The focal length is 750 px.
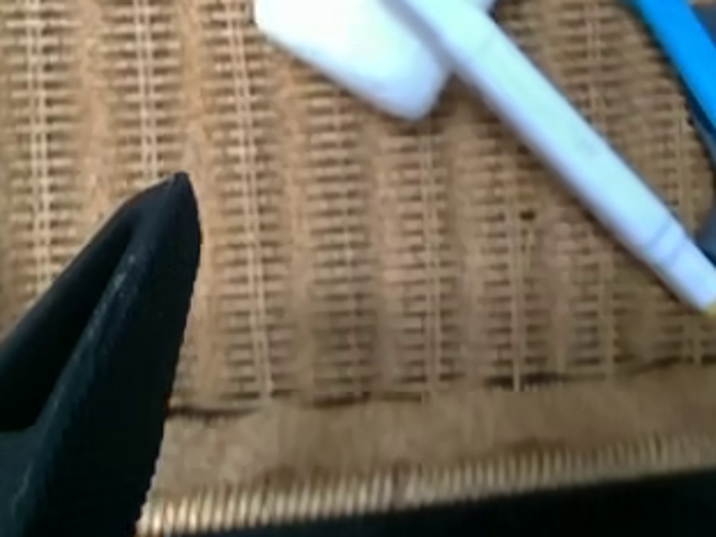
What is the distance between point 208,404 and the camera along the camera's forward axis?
23.9cm

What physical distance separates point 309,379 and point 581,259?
96mm

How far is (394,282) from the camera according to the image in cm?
23.7

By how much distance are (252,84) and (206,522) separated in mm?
126

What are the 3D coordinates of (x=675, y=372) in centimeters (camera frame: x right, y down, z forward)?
(10.4, 3.4, 24.0)

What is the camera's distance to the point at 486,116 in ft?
0.77

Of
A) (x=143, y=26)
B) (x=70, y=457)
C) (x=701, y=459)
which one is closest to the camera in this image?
(x=70, y=457)

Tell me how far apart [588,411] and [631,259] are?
0.06 meters

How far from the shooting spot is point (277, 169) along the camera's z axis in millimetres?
233

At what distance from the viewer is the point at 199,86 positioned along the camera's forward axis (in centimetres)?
22.9

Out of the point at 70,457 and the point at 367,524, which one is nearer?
the point at 70,457

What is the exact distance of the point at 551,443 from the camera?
0.638ft

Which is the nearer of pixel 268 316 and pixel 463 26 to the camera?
pixel 463 26

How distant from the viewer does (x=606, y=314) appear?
0.793ft

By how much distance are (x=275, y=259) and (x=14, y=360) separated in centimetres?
15.1

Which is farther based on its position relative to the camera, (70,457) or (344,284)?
(344,284)

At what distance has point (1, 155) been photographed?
22.9cm

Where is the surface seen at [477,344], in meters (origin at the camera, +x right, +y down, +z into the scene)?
(0.039, 0.024, 0.241)

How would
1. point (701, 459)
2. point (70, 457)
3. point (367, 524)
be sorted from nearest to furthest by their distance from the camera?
point (70, 457) → point (701, 459) → point (367, 524)

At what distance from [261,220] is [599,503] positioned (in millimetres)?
149

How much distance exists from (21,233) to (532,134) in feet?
0.51

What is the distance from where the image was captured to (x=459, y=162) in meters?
0.23

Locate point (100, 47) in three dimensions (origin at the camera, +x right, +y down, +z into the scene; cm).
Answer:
(-7.8, -6.7, 22.7)
